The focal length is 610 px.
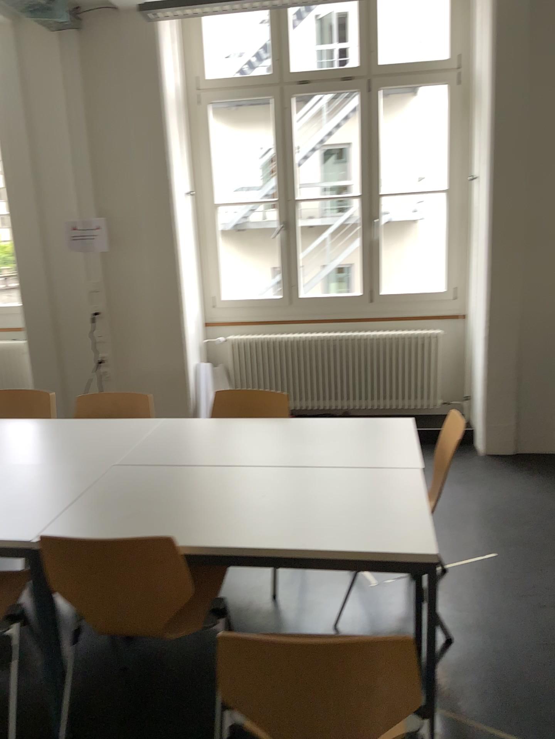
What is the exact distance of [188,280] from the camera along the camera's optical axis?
14.7 feet

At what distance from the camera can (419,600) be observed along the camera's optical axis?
1.50 metres

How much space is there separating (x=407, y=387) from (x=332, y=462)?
247 centimetres

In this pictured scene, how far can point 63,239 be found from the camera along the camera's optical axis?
14.4ft

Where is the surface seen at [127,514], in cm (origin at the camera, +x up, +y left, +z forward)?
(-49, 48, 198)

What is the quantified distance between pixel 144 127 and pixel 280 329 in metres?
1.75

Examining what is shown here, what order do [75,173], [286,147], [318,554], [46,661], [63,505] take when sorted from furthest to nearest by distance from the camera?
[286,147] > [75,173] > [46,661] > [63,505] > [318,554]

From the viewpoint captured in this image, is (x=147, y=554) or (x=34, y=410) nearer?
(x=147, y=554)

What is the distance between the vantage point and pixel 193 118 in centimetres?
452

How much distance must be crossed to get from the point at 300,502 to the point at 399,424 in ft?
2.69

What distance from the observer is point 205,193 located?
4.71 metres

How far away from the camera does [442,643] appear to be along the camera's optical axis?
7.50 ft

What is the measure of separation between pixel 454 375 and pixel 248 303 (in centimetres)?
170

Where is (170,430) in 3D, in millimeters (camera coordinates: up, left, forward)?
(-312, 480, 2791)

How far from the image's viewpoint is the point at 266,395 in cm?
314

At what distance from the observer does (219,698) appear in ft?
4.67

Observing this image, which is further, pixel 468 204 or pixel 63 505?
pixel 468 204

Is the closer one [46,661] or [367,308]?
[46,661]

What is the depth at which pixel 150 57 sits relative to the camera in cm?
402

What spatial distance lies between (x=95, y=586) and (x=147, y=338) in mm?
2778

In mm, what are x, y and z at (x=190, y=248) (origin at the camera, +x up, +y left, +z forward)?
(837, 632, 4547)

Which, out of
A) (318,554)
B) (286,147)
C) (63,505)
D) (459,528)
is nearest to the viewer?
(318,554)

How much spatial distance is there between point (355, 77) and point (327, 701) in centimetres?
415
